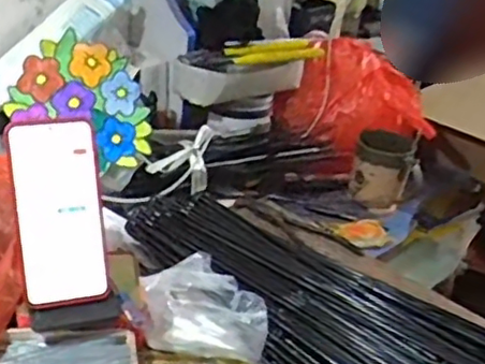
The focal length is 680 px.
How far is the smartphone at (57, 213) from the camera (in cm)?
60.3
